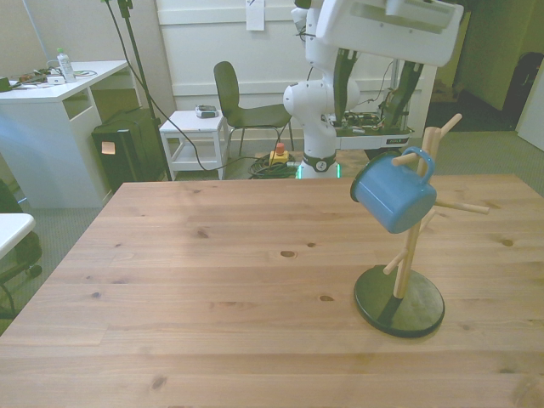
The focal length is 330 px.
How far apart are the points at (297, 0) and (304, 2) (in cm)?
2.0
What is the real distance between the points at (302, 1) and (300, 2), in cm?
0.6
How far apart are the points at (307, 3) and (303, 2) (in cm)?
1.1
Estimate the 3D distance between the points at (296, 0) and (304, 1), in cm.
2.3
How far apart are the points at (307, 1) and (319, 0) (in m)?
0.03
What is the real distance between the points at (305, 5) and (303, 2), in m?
0.02
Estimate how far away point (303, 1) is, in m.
0.83
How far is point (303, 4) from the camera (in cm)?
84.1
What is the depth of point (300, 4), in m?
0.84
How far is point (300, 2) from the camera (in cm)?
83.5
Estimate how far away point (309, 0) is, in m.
0.82
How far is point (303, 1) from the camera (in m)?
0.83
